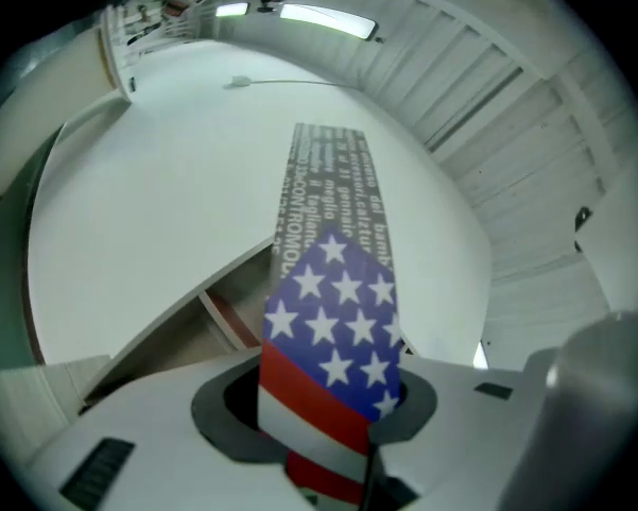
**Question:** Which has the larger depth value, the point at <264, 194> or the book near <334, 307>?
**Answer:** The point at <264, 194> is further away.

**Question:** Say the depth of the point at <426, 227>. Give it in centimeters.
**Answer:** The camera is 61.8 centimeters from the point at <426, 227>.

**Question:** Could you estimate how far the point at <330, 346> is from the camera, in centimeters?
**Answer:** About 6.5 centimeters from the camera.

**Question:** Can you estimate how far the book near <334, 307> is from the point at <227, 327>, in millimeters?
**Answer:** Just about 183 millimeters.

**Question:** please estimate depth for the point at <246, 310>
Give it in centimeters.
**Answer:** Somewhere near 31.0 centimeters.

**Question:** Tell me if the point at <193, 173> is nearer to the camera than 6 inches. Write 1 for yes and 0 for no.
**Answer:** 0

